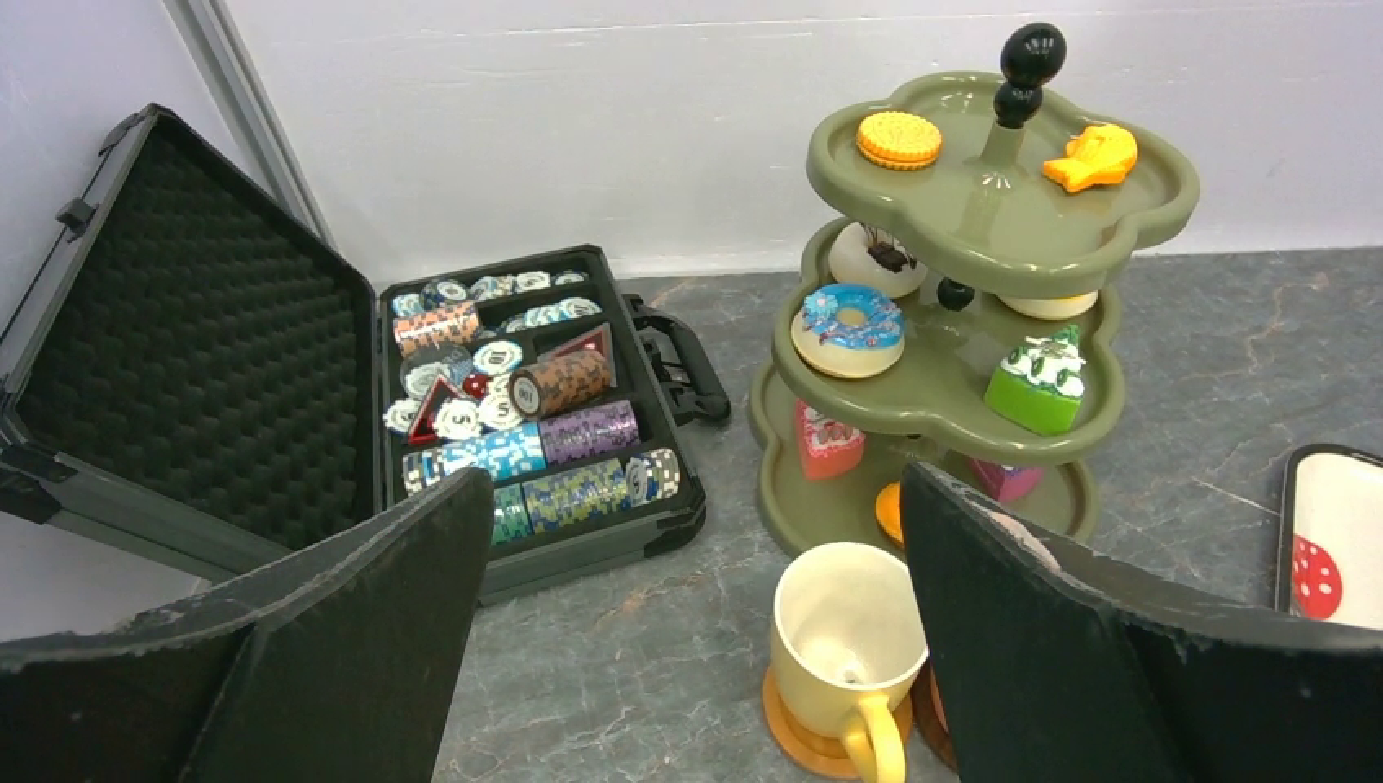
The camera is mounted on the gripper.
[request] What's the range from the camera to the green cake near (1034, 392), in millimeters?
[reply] That's 393 millimeters.
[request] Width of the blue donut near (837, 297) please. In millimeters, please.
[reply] About 61 millimeters.
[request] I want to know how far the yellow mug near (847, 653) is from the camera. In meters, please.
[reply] 0.42 meters.
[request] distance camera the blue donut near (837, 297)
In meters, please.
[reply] It's 0.44 meters away.
